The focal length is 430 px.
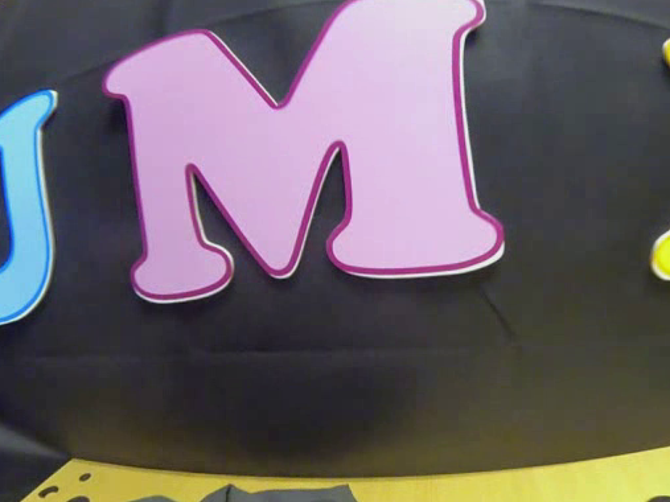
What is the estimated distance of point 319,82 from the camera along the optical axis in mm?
341

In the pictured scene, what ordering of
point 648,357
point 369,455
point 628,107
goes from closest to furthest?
point 628,107
point 648,357
point 369,455

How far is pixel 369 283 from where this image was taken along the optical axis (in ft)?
1.262

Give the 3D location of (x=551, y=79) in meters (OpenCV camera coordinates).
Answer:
(0.173, -0.183, 0.311)

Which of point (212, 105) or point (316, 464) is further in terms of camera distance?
point (316, 464)

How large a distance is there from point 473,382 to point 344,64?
1.237 feet

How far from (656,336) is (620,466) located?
0.779 feet

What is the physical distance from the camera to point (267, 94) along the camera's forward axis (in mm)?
350

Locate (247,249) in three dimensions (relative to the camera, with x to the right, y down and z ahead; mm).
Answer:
(-81, -5, 389)

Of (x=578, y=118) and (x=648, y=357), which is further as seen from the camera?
(x=648, y=357)

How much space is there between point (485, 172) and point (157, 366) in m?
0.417

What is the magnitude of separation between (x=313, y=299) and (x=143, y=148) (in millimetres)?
241

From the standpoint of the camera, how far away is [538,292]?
364 millimetres

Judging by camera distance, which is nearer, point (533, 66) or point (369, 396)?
point (533, 66)

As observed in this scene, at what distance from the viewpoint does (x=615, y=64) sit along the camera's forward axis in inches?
11.54

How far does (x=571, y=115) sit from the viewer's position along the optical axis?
31.5 cm

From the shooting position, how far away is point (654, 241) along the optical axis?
1.077 ft

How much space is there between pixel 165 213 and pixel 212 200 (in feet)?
0.166

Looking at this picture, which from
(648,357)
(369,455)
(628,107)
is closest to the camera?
(628,107)

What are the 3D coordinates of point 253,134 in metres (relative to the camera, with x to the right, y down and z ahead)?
(-0.075, -0.119, 0.360)

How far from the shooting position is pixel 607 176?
322 mm

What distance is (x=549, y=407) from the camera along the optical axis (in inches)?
16.07

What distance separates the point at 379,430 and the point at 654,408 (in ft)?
1.192
